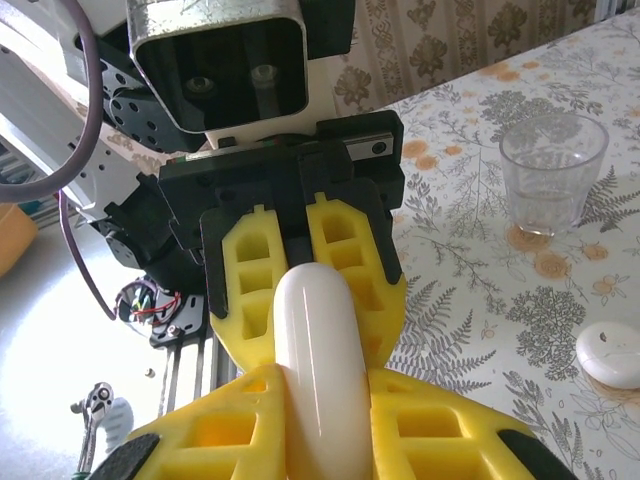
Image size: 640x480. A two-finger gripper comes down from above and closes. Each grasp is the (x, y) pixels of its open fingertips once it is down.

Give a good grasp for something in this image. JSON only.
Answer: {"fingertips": [[77, 440], [132, 395]]}

